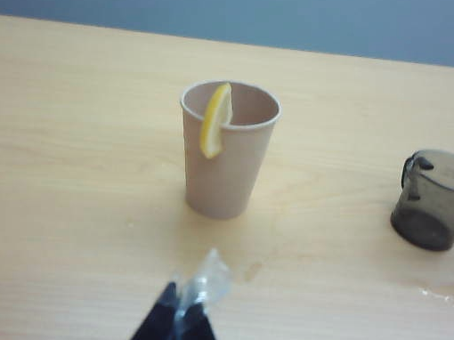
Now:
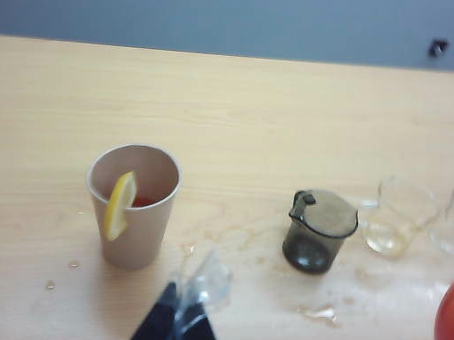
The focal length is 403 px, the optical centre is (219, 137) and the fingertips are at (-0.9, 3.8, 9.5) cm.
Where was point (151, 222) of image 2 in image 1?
[246, 156]
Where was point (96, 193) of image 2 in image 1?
[190, 110]
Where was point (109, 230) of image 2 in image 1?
[205, 146]
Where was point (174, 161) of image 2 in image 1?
[273, 97]
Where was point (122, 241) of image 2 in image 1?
[211, 177]
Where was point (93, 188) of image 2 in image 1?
[187, 106]
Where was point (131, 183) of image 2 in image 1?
[229, 98]
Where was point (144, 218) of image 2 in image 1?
[239, 147]
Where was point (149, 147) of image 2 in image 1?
[242, 84]
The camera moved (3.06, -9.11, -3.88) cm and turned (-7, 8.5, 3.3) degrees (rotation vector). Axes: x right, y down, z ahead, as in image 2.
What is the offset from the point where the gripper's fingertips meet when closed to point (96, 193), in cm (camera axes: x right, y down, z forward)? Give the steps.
Same point in image 1: (190, 110)
Lens distortion: small
Corrected for the turn = (190, 110) rotated by (7, -8.5, -3.3) degrees = (125, 62)
Disparity in y = 62 - 193 = -131 px
Pixels from centre = 62 - 137 = -75 px
Depth = (focal length * move down - pixels from centre * move ahead) / disparity = (403 * (-9.11) - (-75) * (-3.88)) / (-131) = (-3671.33 - 291) / (-131) = -3962.33 / (-131) = 30.2 cm
Right of the camera = (x - centre x) * depth / focal length = (96 - 219) * 30.2 / 403 = -9.2 cm
Down from the camera = (y - centre y) * depth / focal length = (193 - 137) * 30.2 / 403 = 4.2 cm
Offset = (right, down, depth) - fingertips = (-9.2, 4.2, 30.2) - (-0.9, 3.8, 9.5) = (-8.3, 0.4, 20.7) cm
Between the fingers? no
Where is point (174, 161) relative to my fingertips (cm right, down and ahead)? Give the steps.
Same point in image 1: (273, 97)
Lens distortion: small
Corrected for the turn = (273, 97) rotated by (7, -8.5, -3.3) degrees = (209, 46)
Disparity in y = 46 - 161 = -115 px
Pixels from centre = 46 - 137 = -91 px
Depth = (focal length * move down - pixels from centre * move ahead) / disparity = (403 * (-9.11) - (-91) * (-3.88)) / (-115) = (-3671.33 - 353.08) / (-115) = -4024.41 / (-115) = 35.0 cm
Right of the camera = (x - centre x) * depth / focal length = (174 - 219) * 35.0 / 403 = -3.9 cm
Down from the camera = (y - centre y) * depth / focal length = (161 - 137) * 35.0 / 403 = 2.1 cm
Offset = (right, down, depth) - fingertips = (-3.9, 2.1, 35.0) - (-0.9, 3.8, 9.5) = (-3.0, -1.7, 25.5) cm
Between the fingers? no
